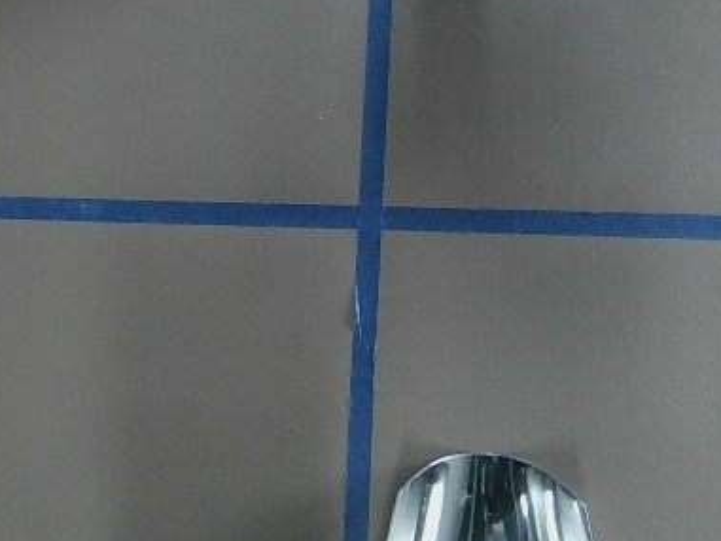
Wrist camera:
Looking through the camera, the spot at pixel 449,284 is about 35.8 centimetres away.
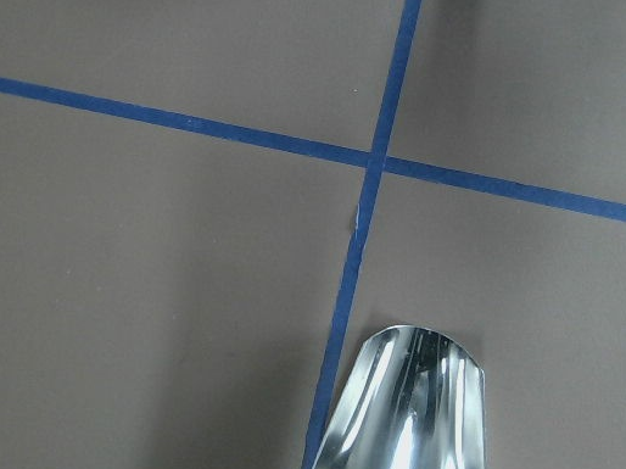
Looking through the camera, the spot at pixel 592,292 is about 33.6 centimetres away.
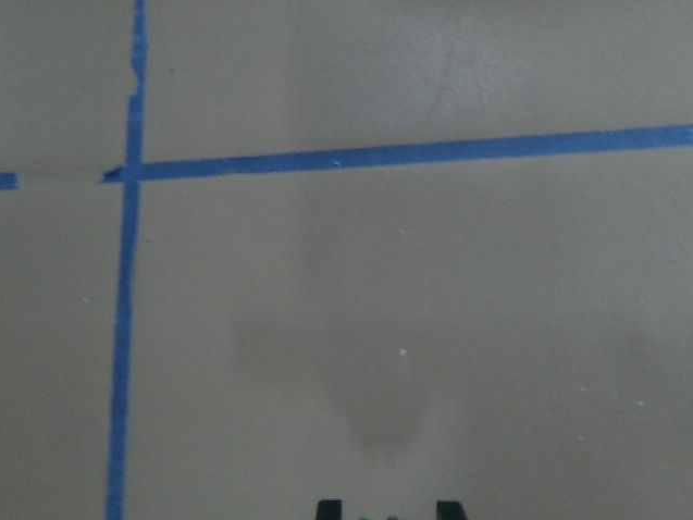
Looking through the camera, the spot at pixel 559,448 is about 21.8 centimetres away.
